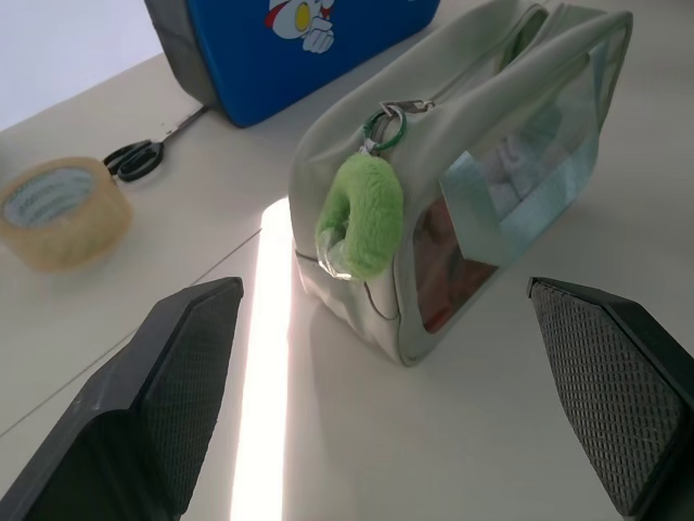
So how far is pixel column 310, row 315 from pixel column 342, row 473 (centimeters)? A rough figure will do. roughly 11 centimetres
What's the distance to pixel column 310, row 315 from the camera position (centimeters)? A rough figure will do. roughly 32 centimetres
Where along the depth axis is pixel column 495, row 188, counting from the camera (centimeters)? A rough figure will do. roughly 26 centimetres
Give me the range from the camera to pixel column 342, row 473. Answer in centimeters. A rough figure will do. roughly 24 centimetres
